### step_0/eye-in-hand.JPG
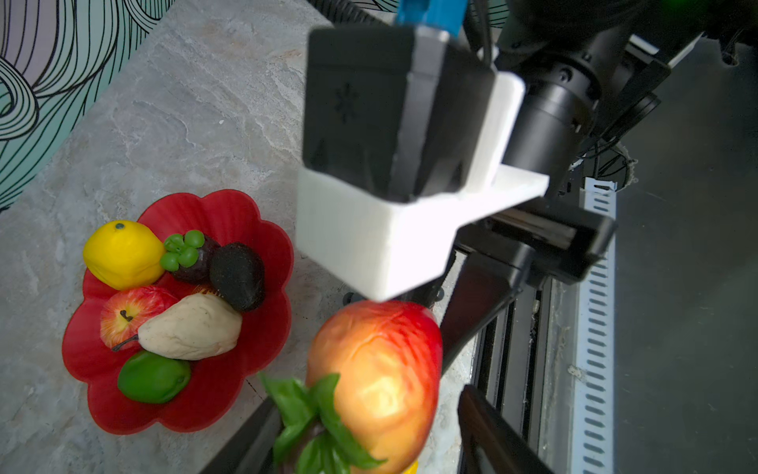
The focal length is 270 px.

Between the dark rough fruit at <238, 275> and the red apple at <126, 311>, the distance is 11.3 centimeters.
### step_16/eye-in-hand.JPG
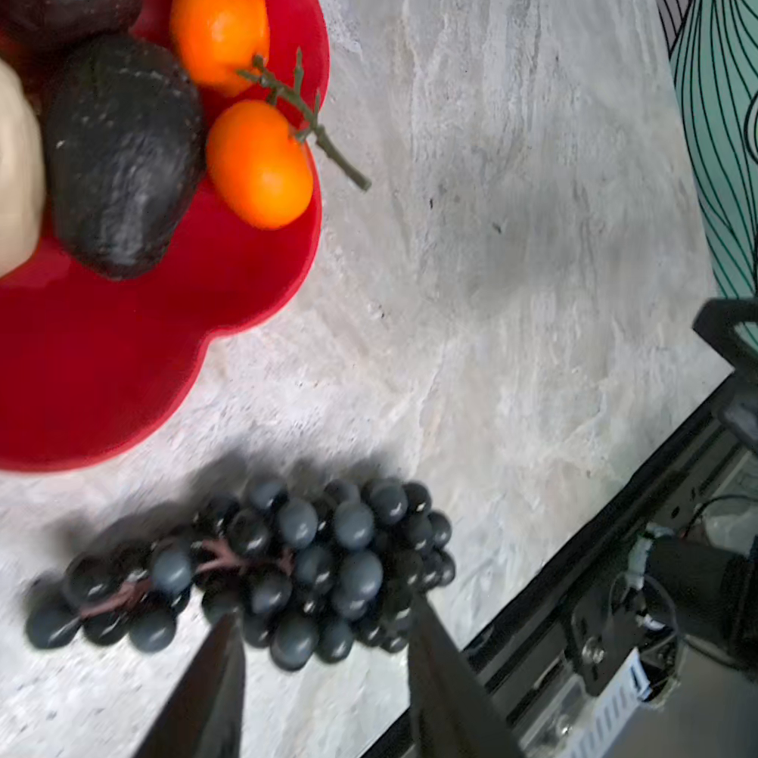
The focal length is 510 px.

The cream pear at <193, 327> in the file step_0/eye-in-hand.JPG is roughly 6.2 centimeters across.
